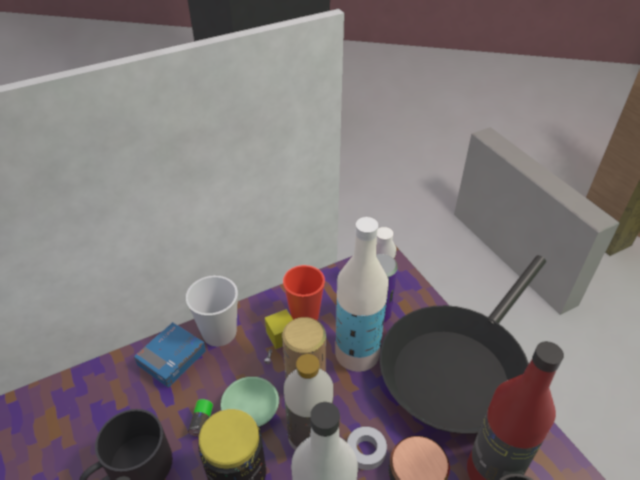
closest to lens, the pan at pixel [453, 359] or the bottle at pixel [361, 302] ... bottle
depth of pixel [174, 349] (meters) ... 0.968
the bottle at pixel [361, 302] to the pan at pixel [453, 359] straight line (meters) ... 0.244
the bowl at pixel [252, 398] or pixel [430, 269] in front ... bowl at pixel [252, 398]
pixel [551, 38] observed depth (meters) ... 3.552
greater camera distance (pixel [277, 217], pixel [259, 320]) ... pixel [277, 217]
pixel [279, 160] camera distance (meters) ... 1.227
